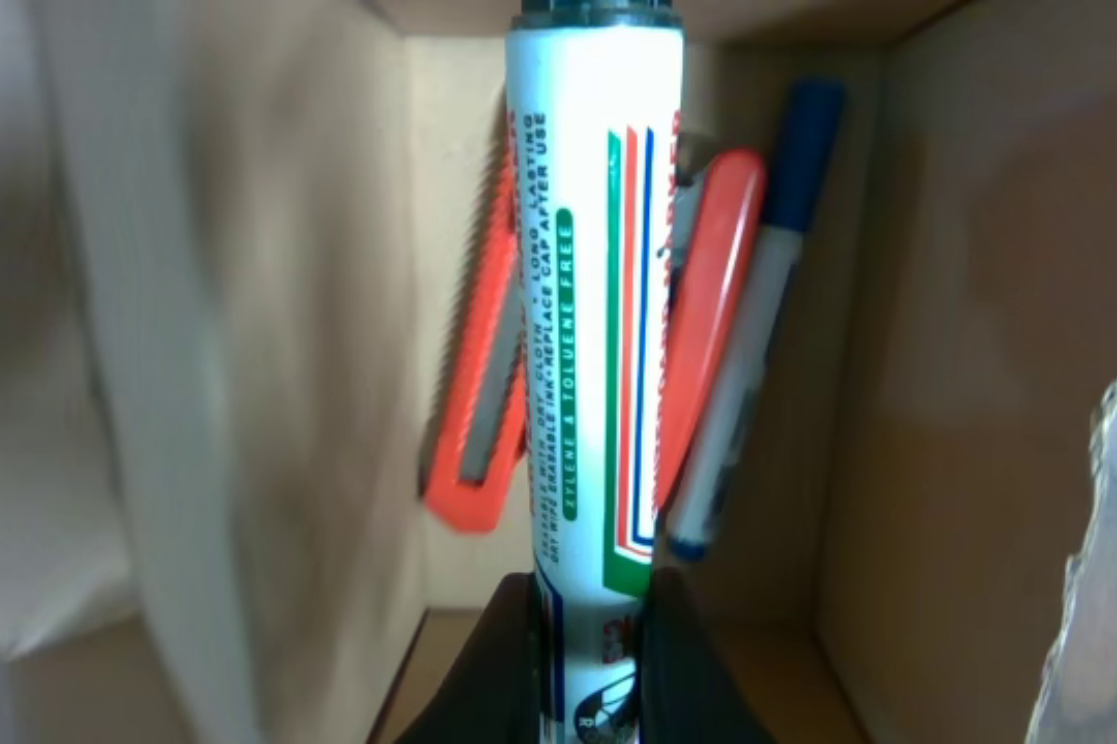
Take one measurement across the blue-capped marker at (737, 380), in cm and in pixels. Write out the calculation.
Actual size: about 13.8 cm
Opposite edges: (688, 558), (823, 78)
Size in the image = sqrt((823 - 688)^2 + (558 - 78)^2) = 499 px
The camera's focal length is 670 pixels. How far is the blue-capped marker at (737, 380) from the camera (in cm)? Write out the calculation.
Distance = focal length * actual size / size in the image = 670 * 13.8 / 499 = 18.5 cm
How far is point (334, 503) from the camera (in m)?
0.15
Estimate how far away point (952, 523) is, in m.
0.14
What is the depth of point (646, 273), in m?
0.06
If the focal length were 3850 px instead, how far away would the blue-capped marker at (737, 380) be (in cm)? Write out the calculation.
Distance = focal length * actual size / size in the image = 3850 * 13.8 / 499 = 106.5 cm
